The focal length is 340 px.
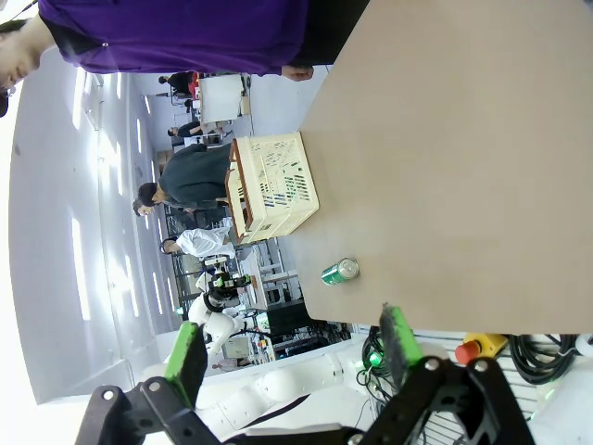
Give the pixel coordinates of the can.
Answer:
[340, 270]

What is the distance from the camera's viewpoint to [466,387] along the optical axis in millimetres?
88
